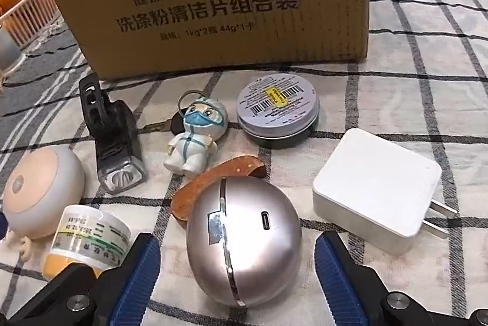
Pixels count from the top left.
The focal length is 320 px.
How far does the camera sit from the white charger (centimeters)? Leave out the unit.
13.4
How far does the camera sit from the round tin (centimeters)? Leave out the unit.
18.3
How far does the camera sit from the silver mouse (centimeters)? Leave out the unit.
13.0
